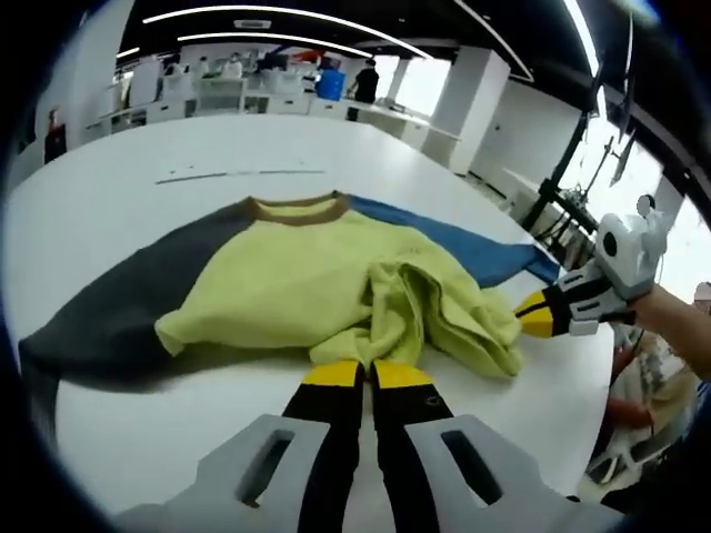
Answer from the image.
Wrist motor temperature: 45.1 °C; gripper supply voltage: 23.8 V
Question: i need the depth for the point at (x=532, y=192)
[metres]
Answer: 1.535

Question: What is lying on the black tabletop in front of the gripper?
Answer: The tabletop is white; a shirt lies there

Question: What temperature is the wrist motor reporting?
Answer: The wrist motor is reporting 45.1 °C.

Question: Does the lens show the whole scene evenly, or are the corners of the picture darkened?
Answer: The corners are darkened

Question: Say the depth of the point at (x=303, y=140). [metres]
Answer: 0.510

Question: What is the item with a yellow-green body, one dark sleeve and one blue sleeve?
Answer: A long-sleeved top

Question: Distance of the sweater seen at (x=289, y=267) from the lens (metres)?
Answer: 0.192

